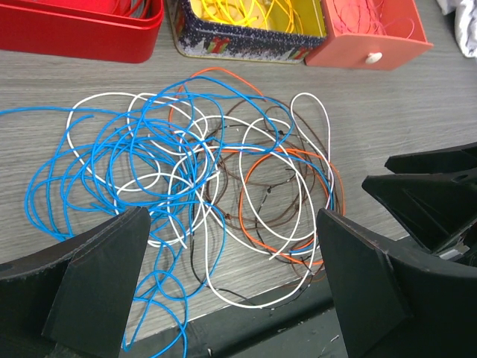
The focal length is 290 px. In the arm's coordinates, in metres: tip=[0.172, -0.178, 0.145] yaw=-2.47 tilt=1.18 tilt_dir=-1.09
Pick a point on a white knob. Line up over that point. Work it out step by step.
White knob: pixel (373, 57)
Where the gripper would land: (177, 233)
Gap right in the picture ≈ 0.247 m
Gap up in the picture ≈ 0.237 m
Picture right, in the arm's axes = (cos(yaw), sin(yaw)) = (cos(-2.47), sin(-2.47)) = (-0.783, -0.622)
Picture up, in the arm's axes = (-sin(yaw), cos(yaw)) = (0.622, -0.783)
Move = gap right × picture right + gap up × picture up = 0.247 × (-0.783, -0.622) + 0.237 × (0.622, -0.783) = (-0.046, -0.339) m
New position = tip + move = (0.172, -0.178) + (-0.046, -0.339) = (0.126, -0.517) m
Length of the move = √((-0.046)² + (-0.339)²) = 0.342 m
Already lined up (within 0.02 m)? 0.342 ≥ 0.02, so no
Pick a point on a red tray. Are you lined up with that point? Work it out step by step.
Red tray: pixel (40, 27)
Where the gripper would land: (177, 233)
Gap right in the picture ≈ -0.118 m
Gap up in the picture ≈ 0.150 m
Picture right, in the arm's axes = (cos(yaw), sin(yaw)) = (cos(-2.47), sin(-2.47)) = (-0.783, -0.622)
Picture up, in the arm's axes = (-sin(yaw), cos(yaw)) = (0.622, -0.783)
Move = gap right × picture right + gap up × picture up = -0.118 × (-0.783, -0.622) + 0.150 × (0.622, -0.783) = (0.186, -0.044) m
New position = tip + move = (0.172, -0.178) + (0.186, -0.044) = (0.358, -0.222) m
Length of the move = √(0.186² + (-0.044)²) = 0.191 m
Lined up (within 0.02 m)? 0.191 ≥ 0.02, so no
